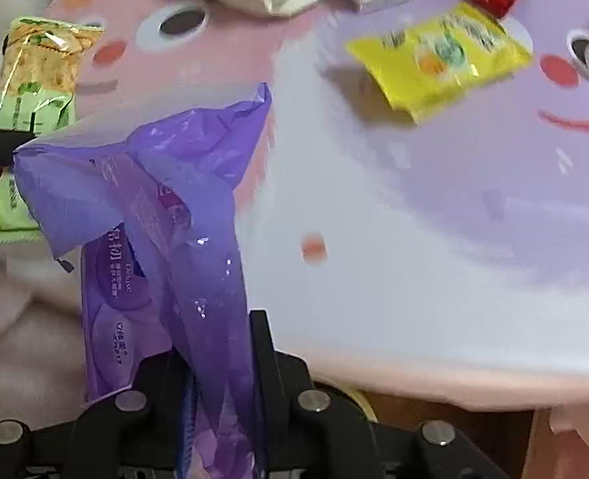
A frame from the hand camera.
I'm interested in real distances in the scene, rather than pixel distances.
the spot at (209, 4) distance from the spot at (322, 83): 126 mm
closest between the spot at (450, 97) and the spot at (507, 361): The spot at (507, 361)
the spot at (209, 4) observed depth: 262 mm
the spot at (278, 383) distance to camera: 84 mm
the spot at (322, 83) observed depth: 213 mm
